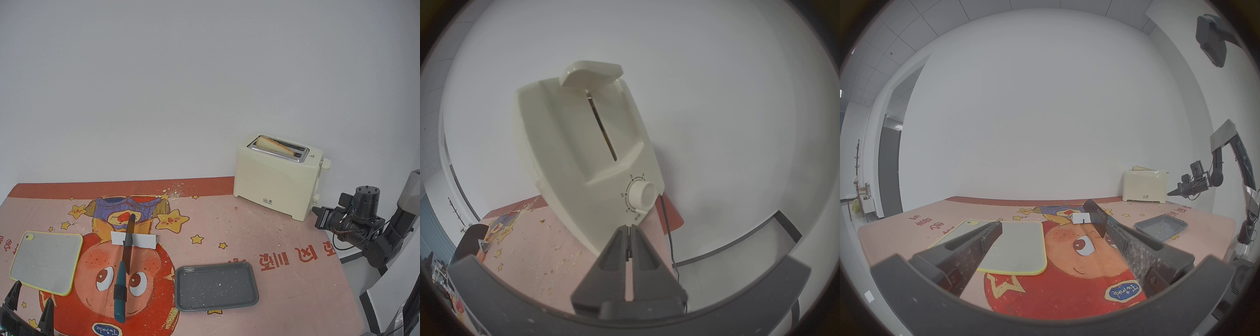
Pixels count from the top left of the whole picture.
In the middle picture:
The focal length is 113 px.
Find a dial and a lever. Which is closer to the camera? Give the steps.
Dial: pixel (640, 196), depth ~ 9.7 cm
Lever: pixel (591, 73), depth ~ 6.2 cm
Depths: 6.2 < 9.7
Closer to the camera: lever
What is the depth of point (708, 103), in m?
0.222
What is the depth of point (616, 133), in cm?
10.2
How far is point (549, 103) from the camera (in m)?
0.060
